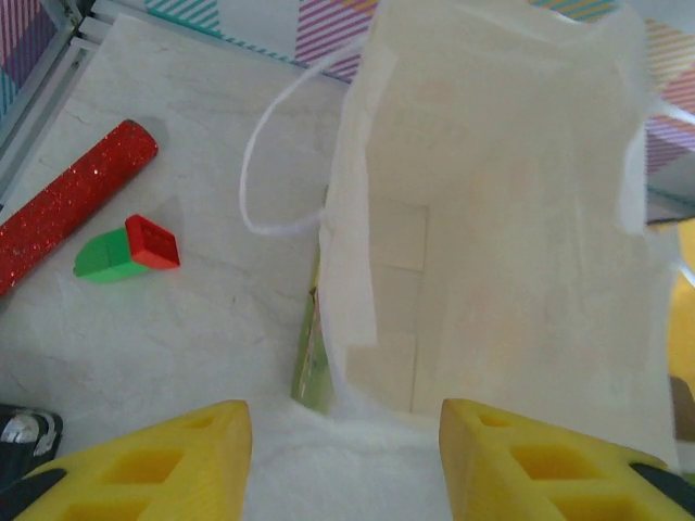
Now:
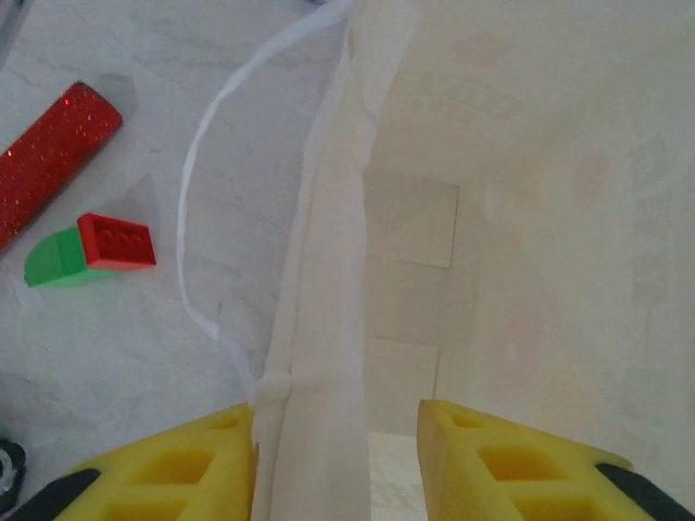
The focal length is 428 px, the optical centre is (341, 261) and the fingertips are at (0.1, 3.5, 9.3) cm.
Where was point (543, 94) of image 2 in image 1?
[481, 125]
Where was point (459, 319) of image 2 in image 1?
[433, 311]
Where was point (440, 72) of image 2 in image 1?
[409, 108]
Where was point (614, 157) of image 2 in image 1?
[528, 162]
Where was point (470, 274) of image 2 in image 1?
[440, 273]
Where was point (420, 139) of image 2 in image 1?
[397, 164]
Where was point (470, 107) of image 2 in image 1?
[432, 136]
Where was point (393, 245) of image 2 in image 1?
[378, 253]
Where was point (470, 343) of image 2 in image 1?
[442, 326]
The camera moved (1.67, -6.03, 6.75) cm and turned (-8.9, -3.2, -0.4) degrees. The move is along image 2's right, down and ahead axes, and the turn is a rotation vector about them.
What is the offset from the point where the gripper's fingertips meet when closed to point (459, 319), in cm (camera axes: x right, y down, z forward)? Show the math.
Match in image 1: (433, 311)
Lens distortion: small
With the camera's turn undone = (433, 311) rotated by (8.9, 3.2, 0.4) degrees = (458, 245)
Disparity in y = 245 - 319 = -74 px
Pixels from centre = 245 - 261 = -16 px
Depth = (focal length * move down - pixels from centre * move ahead) / disparity = (428 * (-6.03) - (-16) * 6.75) / (-74) = (-2580.84 - (-108)) / (-74) = -2472.84 / (-74) = 33.4 cm
Right of the camera = (x - centre x) * depth / focal length = (459 - 341) * 33.4 / 428 = 9.2 cm
Down from the camera = (y - centre y) * depth / focal length = (319 - 261) * 33.4 / 428 = 4.5 cm
From the fingertips = (right, down, depth) - fingertips = (9.2, 4.5, 33.4) - (0.1, 3.5, 9.3) = (9.1, 1.0, 24.1) cm
Between the fingers? no
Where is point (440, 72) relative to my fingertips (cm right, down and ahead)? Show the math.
Match in image 1: (409, 108)
Lens distortion: small
With the camera's turn undone = (409, 108) rotated by (8.9, 3.2, 0.4) degrees = (441, 26)
Disparity in y = 26 - 72 = -46 px
Pixels from centre = 26 - 261 = -235 px
Depth = (focal length * move down - pixels from centre * move ahead) / disparity = (428 * (-6.03) - (-235) * 6.75) / (-46) = (-2580.84 - (-1586.25)) / (-46) = -994.59 / (-46) = 21.6 cm
Right of the camera = (x - centre x) * depth / focal length = (440 - 341) * 21.6 / 428 = 5.0 cm
Down from the camera = (y - centre y) * depth / focal length = (72 - 261) * 21.6 / 428 = -9.5 cm
From the fingertips = (right, down, depth) - fingertips = (5.0, -9.5, 21.6) - (0.1, 3.5, 9.3) = (4.9, -13.0, 12.3) cm
Between the fingers? no
